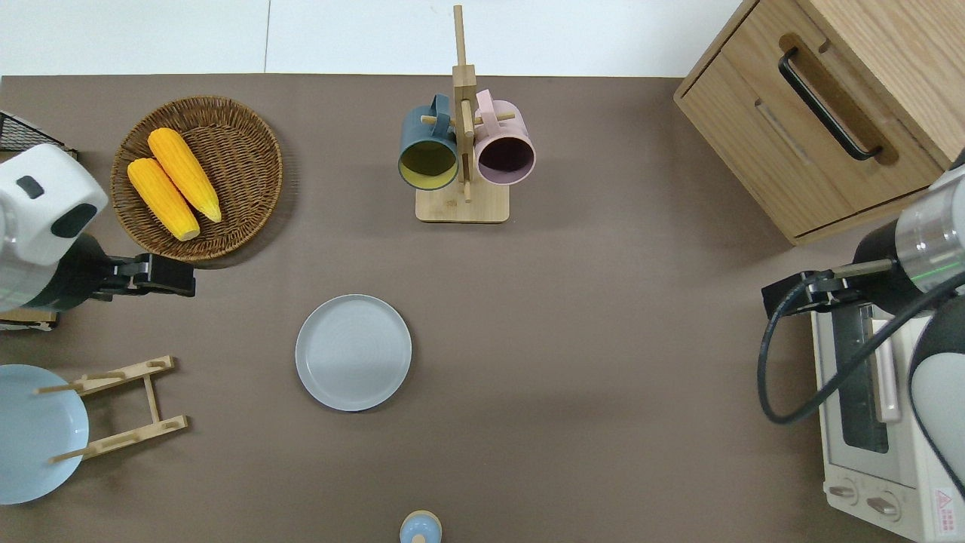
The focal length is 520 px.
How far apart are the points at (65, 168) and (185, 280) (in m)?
0.152
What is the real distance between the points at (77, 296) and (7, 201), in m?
0.100
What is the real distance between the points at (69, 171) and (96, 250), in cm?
8.3
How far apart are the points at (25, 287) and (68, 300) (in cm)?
5.4
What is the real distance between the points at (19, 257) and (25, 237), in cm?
1.5
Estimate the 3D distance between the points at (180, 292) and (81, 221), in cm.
16.0
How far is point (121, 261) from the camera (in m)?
0.470
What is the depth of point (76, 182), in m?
0.387
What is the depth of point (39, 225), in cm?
37.2
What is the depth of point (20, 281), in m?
0.375
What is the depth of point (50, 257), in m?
0.386
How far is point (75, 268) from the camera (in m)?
0.423
